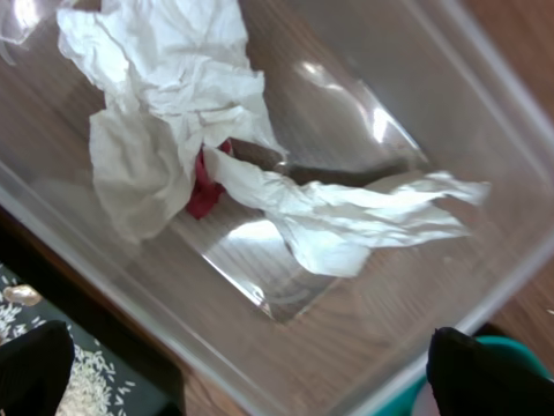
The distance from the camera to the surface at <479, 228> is 22.9 cm.
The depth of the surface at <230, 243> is 25.9 cm.
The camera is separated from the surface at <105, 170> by 21.0 cm.
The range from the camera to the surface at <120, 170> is 21.0 cm.
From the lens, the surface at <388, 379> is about 18.4 cm away.
